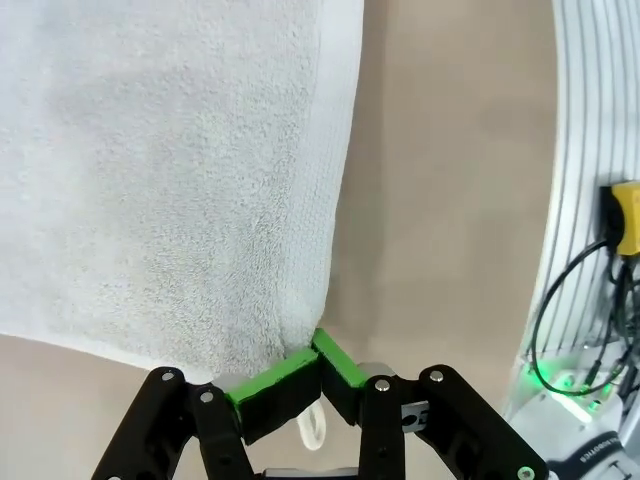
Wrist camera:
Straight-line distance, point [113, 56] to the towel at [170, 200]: 7.3 centimeters.
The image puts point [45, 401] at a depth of 18.3 centimeters.
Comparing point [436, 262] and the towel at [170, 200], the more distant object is point [436, 262].
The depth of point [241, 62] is 13.6 centimeters.
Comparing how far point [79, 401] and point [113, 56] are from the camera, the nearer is point [113, 56].
